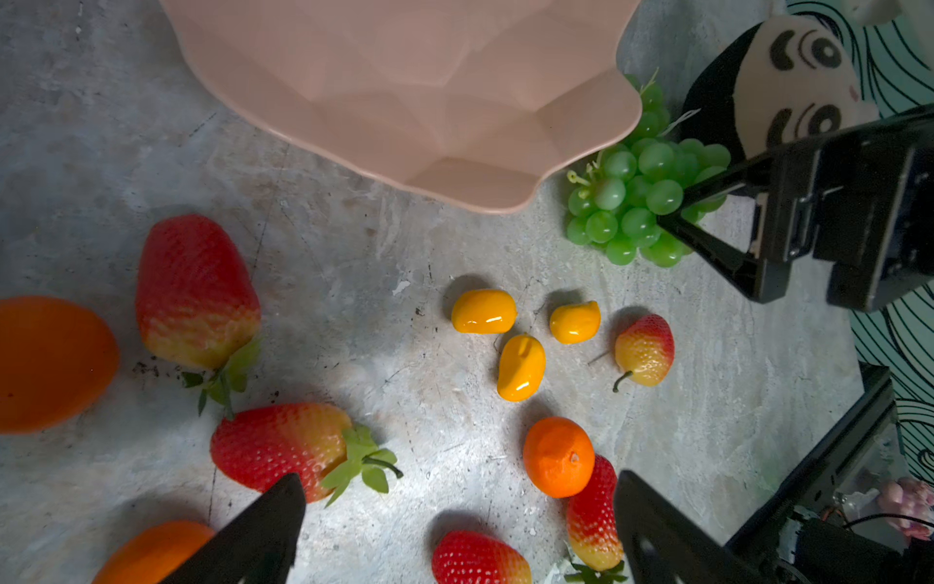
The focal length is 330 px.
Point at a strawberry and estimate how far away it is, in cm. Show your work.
Position in the image: (472, 558)
Opposite edges: (432, 557), (523, 557)
Size in the image = 523 - 432 = 91 px
Real size ≈ 5.0 cm
Distance from the camera = focal length × real size / size in the image = 330 × 5.0 / 91 = 18.1 cm
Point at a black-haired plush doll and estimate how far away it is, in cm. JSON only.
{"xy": [776, 92], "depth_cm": 23.1}
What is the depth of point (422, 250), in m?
0.190
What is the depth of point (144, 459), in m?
0.138
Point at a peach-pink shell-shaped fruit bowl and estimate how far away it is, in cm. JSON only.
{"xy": [455, 98], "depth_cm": 19.3}
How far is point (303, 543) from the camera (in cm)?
16.0
